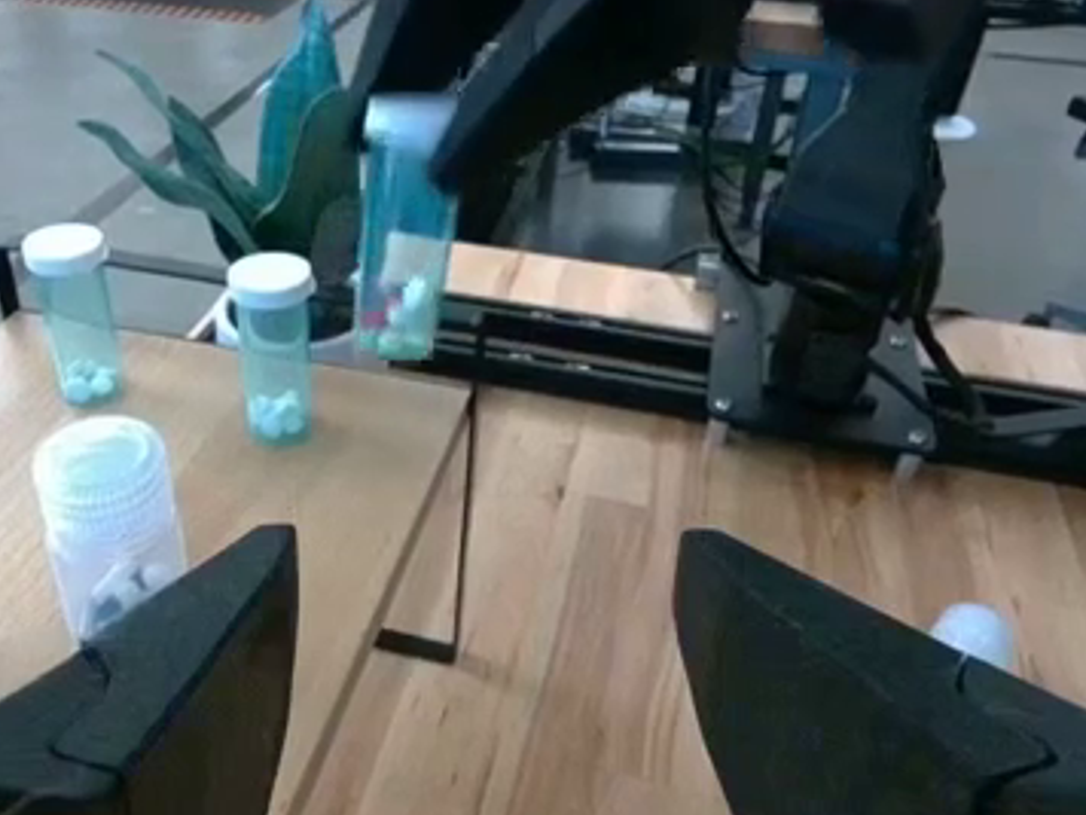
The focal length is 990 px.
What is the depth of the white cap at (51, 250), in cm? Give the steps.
True size ≈ 2.7 cm
Edges: (22, 250), (105, 250)
Size in the image = 105 − 22 = 83 px
Depth = focal length × true size / size in the image = 990 × 2.7 / 83 = 32.2 cm
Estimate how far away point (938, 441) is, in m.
0.567
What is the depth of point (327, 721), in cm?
24.9
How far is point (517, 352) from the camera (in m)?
0.641
